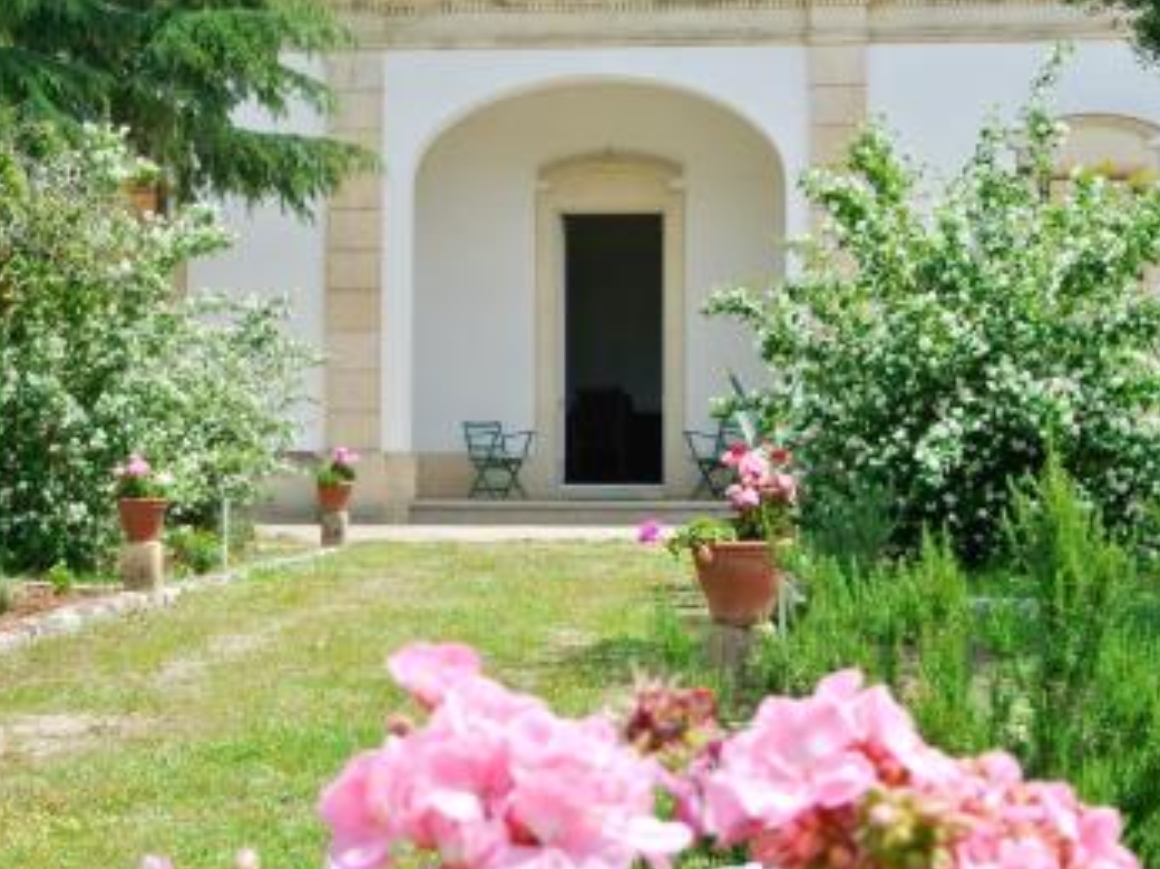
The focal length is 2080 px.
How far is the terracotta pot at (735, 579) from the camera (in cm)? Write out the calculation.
Opposite edges: (695, 574), (780, 574)
Physical span ≈ 30.1 cm
Span in the image = 780 − 695 = 85 px
Depth = focal length × physical span / span in the image = 2080 × 30.1 / 85 = 736.6 cm
